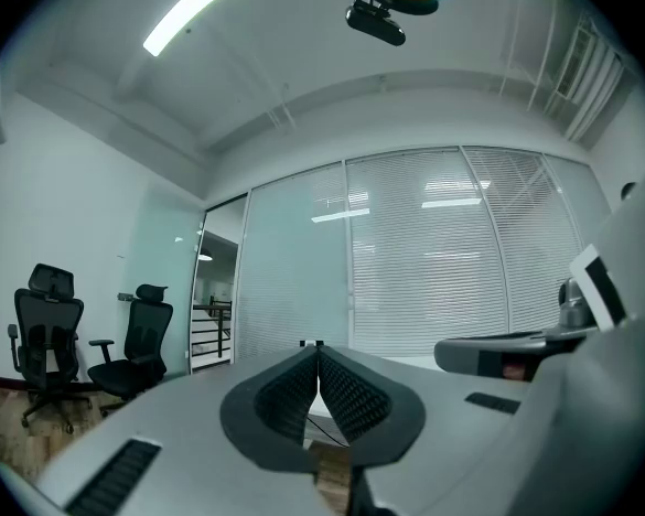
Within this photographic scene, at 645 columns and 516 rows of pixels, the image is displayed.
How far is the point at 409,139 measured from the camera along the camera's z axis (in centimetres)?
118.8

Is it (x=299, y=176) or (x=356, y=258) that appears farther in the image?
(x=299, y=176)

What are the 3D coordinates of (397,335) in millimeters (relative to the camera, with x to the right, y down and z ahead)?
(470, 481, 933)

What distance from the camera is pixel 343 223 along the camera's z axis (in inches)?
48.89

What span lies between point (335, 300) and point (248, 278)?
2.732ft

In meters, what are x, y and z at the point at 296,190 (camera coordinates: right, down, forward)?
(-0.241, -0.631, 1.472)

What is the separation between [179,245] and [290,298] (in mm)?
1665

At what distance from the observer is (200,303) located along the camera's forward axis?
73.57 inches

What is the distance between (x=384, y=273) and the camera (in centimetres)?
105.4

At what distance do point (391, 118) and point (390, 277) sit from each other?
1.522 m

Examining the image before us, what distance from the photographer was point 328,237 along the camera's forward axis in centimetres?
125.9

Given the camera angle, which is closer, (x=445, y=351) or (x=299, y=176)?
(x=445, y=351)

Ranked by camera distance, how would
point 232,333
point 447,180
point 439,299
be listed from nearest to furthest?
point 439,299 < point 447,180 < point 232,333

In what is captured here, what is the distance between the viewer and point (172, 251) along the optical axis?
5.217 ft

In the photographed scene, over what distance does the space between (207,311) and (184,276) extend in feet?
1.994

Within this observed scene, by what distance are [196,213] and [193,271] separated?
0.803 meters

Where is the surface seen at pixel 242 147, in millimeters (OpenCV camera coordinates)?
(-1160, -1640, 2039)

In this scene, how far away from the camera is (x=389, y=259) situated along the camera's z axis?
3.487 feet

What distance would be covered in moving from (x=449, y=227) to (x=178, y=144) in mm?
3230

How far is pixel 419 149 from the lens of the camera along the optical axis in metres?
1.136

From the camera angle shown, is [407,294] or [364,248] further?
[364,248]

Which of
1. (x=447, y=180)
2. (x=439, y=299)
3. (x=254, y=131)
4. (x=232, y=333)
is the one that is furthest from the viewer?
(x=254, y=131)

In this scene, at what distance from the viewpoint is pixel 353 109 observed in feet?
4.862
